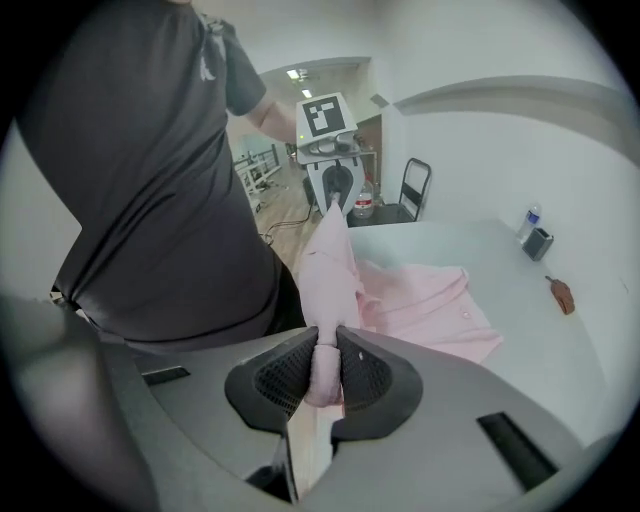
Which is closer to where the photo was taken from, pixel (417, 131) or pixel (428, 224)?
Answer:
Pixel (428, 224).
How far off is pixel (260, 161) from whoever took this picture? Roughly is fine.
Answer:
4.1 meters.
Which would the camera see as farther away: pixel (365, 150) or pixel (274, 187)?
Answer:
Pixel (274, 187).
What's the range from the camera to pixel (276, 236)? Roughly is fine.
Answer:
2.0 meters.
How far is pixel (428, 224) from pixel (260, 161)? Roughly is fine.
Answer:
5.2 meters.
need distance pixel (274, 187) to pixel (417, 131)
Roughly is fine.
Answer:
3.7 meters.
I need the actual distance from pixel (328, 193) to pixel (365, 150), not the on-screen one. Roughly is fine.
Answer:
3.6 meters.
